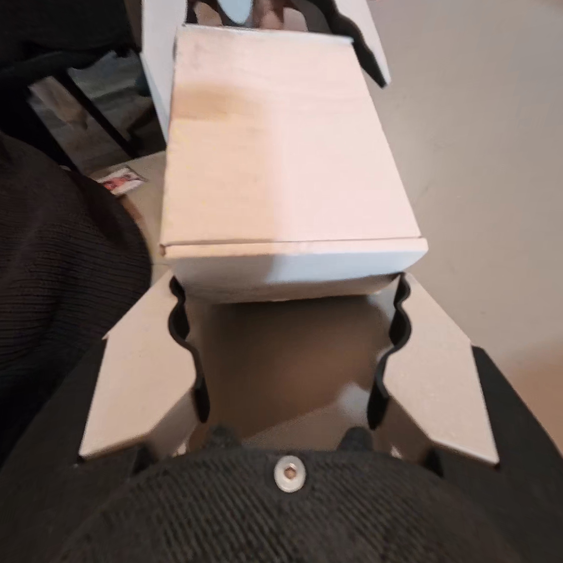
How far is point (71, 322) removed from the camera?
9.17 inches

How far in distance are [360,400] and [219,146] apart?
141 millimetres

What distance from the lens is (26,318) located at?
0.664ft

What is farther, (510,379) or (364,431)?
(510,379)

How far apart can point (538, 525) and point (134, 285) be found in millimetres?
294

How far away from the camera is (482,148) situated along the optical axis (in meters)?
0.180

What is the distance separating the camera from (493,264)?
150mm

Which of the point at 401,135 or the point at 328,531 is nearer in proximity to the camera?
the point at 328,531

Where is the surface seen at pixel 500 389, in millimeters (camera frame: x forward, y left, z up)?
(67, -57, -28)

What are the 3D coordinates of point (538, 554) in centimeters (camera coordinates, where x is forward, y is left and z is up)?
(4.1, -4.2, -4.4)

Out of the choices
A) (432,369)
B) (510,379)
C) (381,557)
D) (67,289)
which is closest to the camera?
(381,557)

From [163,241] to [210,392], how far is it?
98 millimetres

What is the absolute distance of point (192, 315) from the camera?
17.8 cm

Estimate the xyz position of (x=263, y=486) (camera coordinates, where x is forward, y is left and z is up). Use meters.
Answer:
(0.047, 0.003, -0.037)

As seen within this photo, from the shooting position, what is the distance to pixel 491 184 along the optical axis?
169mm

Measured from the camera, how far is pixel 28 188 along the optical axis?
0.248 metres

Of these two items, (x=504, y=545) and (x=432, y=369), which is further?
(x=432, y=369)

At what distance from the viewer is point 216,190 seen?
111mm

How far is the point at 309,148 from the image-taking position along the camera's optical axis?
12.6 cm

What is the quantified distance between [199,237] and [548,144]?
228mm

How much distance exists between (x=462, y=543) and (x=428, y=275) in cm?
13.8

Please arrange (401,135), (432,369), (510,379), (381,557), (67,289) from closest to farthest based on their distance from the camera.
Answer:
(381,557), (432,369), (510,379), (401,135), (67,289)

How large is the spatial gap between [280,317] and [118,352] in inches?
3.81
